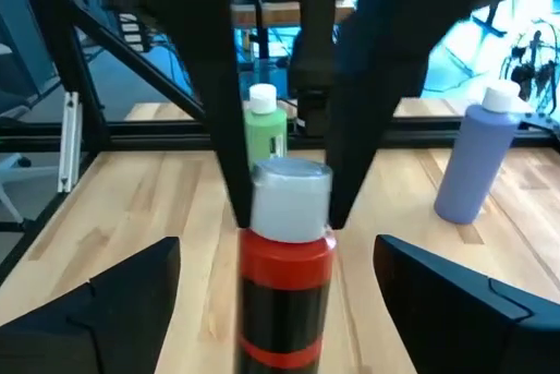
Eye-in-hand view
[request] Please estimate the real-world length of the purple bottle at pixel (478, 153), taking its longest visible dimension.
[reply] Approximately 16.4 centimeters.
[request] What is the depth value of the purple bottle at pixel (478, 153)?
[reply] Approximately 37.0 centimeters.
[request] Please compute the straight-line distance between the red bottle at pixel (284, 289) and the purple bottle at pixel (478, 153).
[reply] Approximately 35.4 centimeters.
